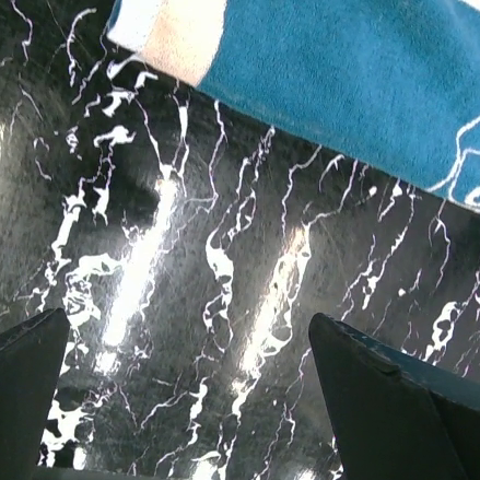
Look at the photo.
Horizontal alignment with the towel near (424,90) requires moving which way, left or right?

right

